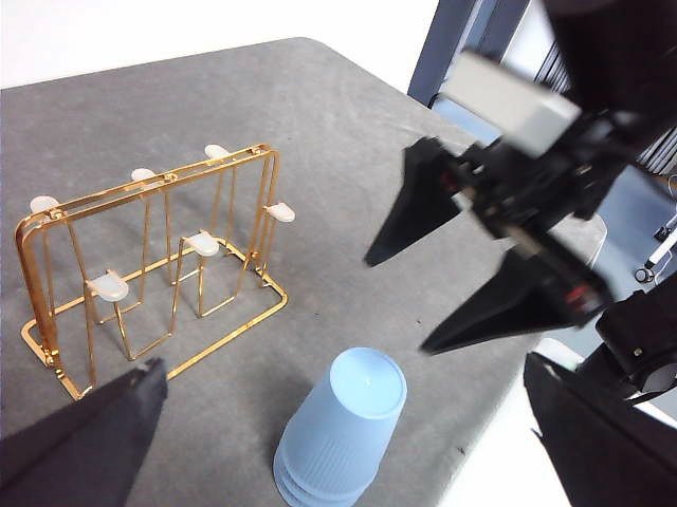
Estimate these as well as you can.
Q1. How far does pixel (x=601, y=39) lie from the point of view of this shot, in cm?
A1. Approximately 21.8 centimetres.

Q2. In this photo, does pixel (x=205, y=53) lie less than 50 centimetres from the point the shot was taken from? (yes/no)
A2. No.

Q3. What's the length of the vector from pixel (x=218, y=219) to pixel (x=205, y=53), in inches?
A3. It's about 19.4 inches.

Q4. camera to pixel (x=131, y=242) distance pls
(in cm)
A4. 56.0 centimetres from the camera.

